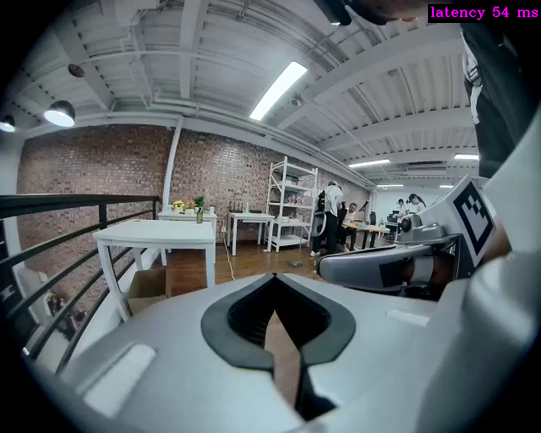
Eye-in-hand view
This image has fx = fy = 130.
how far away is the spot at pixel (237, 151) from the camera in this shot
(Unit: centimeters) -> About 240 cm.
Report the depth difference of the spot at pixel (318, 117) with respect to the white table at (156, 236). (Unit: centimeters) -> About 157 cm.
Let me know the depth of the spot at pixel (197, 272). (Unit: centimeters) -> About 141 cm.
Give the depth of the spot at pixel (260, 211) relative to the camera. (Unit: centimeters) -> About 279 cm.
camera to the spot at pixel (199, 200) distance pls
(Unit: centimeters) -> About 161 cm.
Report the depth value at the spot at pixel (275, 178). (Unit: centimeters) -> About 289 cm.
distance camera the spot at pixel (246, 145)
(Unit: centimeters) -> About 247 cm.
